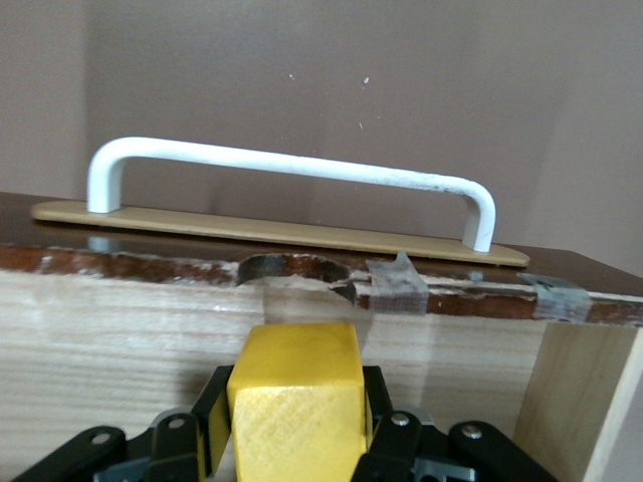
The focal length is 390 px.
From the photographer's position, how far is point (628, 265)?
1.153ft

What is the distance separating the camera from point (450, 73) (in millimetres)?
285

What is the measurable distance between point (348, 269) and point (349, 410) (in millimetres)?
50

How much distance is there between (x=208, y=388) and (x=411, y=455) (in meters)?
0.076

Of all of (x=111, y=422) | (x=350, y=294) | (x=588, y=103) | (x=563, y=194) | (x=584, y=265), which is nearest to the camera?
(x=350, y=294)

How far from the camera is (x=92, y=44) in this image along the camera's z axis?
257 mm

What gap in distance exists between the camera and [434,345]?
21.4cm

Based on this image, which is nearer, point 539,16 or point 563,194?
point 539,16

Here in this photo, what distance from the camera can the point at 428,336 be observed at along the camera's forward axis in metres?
0.212

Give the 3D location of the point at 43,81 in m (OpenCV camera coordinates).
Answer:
(-0.190, -0.109, 0.261)

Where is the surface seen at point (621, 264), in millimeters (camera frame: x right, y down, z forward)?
(271, 20, 350)

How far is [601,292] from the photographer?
0.138 m

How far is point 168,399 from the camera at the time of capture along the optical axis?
0.204m

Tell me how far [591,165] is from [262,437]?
330 millimetres

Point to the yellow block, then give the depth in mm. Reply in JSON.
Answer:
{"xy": [296, 403], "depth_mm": 136}

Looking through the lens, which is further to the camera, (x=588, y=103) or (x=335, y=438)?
(x=588, y=103)

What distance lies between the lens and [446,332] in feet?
0.697

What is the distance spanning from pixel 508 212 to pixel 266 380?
0.873 feet
